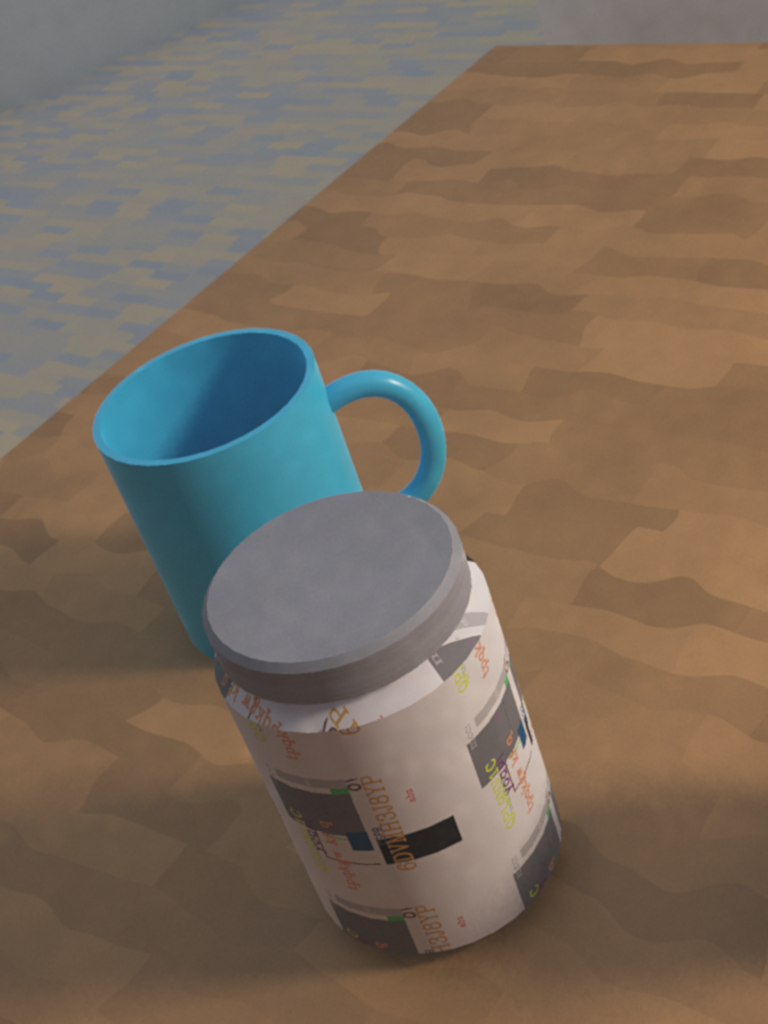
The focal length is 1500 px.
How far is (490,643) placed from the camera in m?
0.398

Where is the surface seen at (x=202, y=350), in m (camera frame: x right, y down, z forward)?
(-0.070, -0.062, 0.576)

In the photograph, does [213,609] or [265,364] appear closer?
[213,609]

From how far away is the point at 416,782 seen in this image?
39.3cm

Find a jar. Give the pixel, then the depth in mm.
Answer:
[385, 719], 379 mm

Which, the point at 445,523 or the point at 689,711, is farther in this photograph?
the point at 689,711

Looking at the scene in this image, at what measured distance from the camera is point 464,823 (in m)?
0.408

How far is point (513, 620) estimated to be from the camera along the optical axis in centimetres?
54.6

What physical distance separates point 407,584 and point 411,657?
2.0 cm

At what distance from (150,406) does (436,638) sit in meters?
0.233

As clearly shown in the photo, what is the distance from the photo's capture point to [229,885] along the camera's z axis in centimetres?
48.4

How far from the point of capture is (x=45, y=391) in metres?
2.470

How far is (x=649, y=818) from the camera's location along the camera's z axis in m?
0.458

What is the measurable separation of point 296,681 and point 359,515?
6.0 cm

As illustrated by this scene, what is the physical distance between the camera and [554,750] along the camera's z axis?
490 millimetres

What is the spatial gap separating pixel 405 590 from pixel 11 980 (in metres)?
0.203

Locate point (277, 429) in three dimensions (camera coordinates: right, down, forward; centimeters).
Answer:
(-3.7, -2.8, 51.5)

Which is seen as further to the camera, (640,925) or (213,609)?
(640,925)
